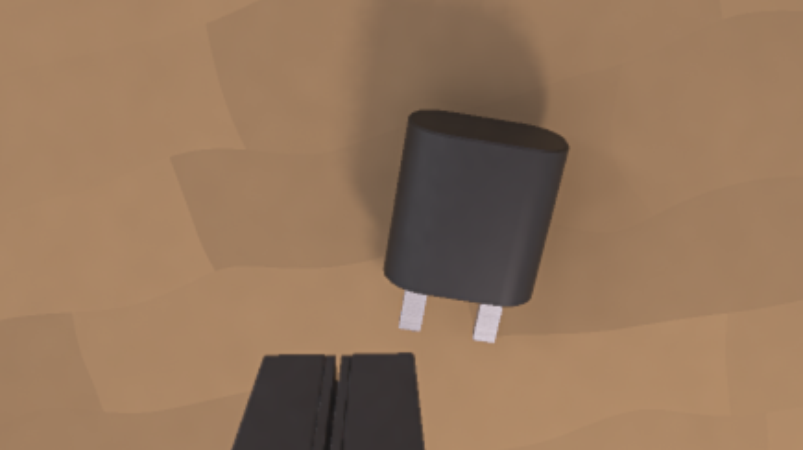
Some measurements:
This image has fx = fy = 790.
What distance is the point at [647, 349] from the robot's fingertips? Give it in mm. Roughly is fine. 156
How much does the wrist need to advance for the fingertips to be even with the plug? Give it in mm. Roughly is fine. 92
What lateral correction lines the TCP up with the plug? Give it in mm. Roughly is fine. 27 to the right
